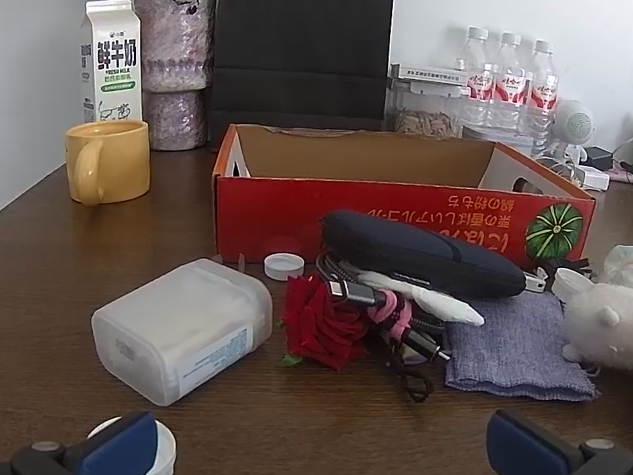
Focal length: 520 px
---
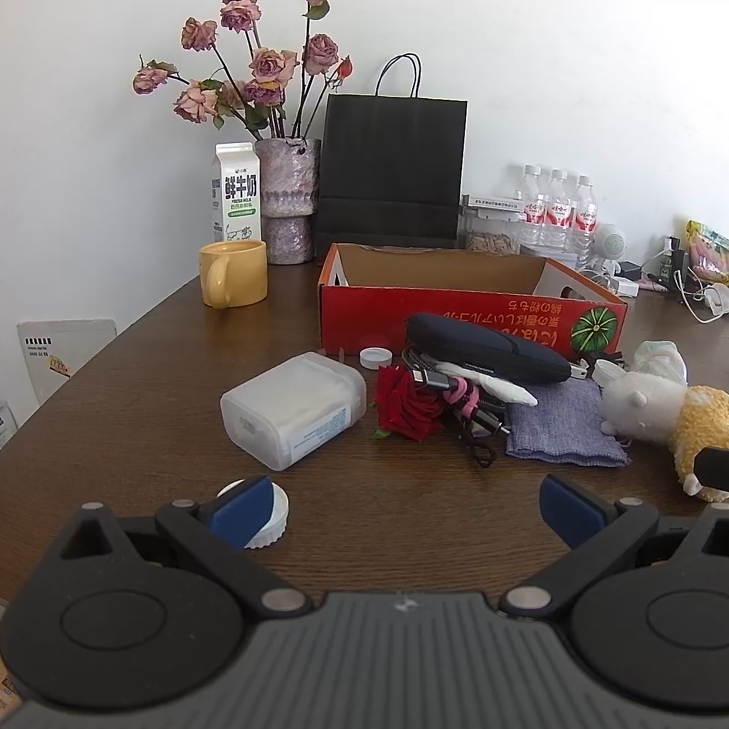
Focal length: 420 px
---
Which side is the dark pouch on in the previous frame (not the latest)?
right
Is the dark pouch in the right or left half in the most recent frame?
right
